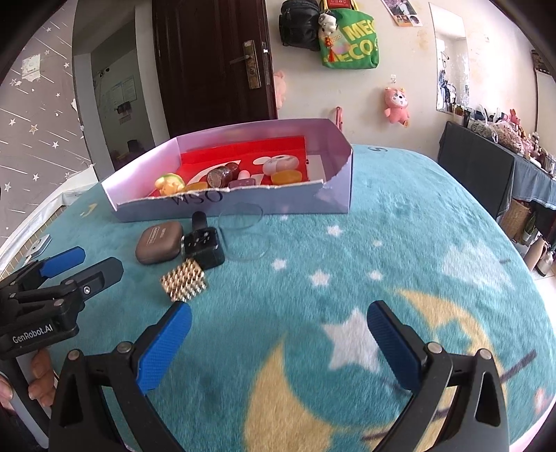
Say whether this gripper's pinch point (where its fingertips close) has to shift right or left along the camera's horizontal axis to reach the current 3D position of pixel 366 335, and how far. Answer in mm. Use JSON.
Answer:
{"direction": "right", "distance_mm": 52}

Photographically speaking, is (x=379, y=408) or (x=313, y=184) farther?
(x=313, y=184)

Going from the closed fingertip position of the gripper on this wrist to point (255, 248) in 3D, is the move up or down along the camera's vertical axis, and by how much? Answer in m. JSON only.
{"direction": "up", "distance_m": 0.030}

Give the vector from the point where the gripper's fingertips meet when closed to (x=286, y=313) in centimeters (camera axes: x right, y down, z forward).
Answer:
(0.4, 1.0, 0.3)

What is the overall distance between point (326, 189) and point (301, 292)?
0.323 feet

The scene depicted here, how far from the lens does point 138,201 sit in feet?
0.679

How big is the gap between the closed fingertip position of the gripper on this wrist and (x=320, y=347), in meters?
0.038

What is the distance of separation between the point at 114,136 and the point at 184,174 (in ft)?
16.157

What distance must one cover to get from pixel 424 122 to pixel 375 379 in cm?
151.6

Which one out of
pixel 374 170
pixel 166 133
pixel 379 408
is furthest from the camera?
pixel 166 133

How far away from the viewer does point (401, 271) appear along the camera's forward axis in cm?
14.5

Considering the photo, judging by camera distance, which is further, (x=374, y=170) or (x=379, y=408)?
(x=374, y=170)

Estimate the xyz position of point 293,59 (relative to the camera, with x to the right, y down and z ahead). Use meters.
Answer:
(0.086, -1.041, 0.892)

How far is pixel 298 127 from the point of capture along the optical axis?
34.8 cm

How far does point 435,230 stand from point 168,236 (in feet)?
0.870

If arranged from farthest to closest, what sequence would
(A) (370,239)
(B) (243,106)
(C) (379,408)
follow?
(B) (243,106)
(A) (370,239)
(C) (379,408)

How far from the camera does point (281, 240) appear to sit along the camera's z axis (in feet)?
0.620

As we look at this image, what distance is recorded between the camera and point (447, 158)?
3.209 feet

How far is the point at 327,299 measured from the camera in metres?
0.137

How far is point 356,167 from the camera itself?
0.308 meters

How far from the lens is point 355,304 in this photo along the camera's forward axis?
5.12 inches

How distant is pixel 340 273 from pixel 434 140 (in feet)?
4.970

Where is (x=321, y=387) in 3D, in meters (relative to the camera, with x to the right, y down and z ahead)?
(0.023, 0.077, 0.092)

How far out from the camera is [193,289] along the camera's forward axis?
0.460 ft

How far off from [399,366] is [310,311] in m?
0.072

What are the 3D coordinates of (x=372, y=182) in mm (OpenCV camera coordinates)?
(129, -82, 265)

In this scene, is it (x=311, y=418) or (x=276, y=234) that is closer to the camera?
(x=311, y=418)
